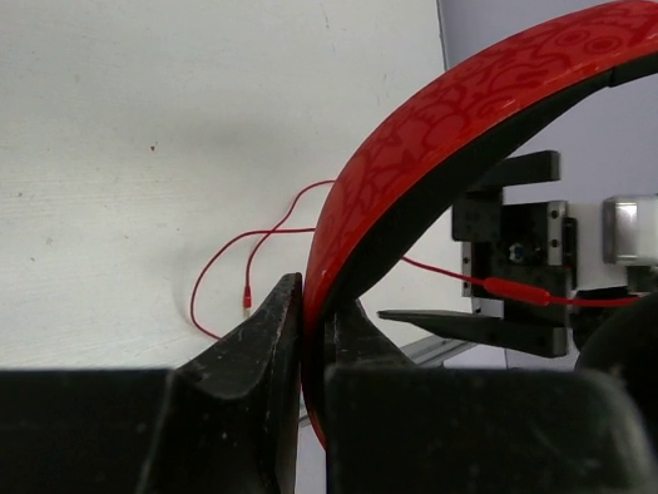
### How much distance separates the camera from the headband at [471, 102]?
3.6 inches.

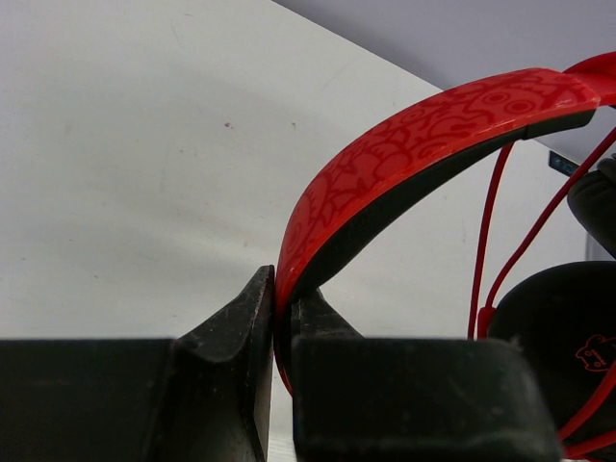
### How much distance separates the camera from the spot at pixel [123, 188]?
17.1 inches.

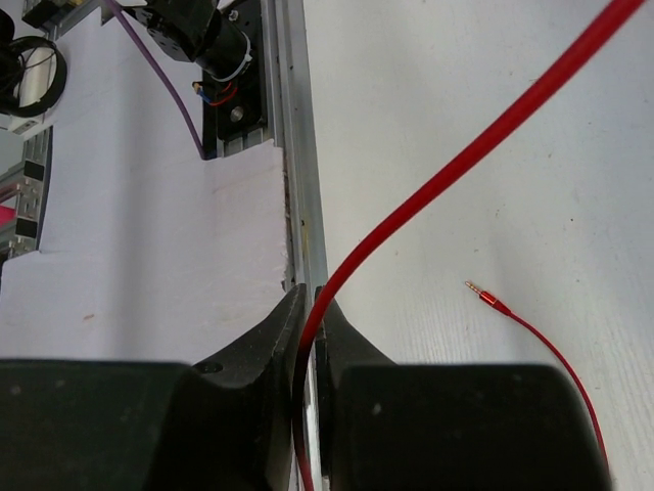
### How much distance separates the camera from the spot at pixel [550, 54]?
12.4 inches.

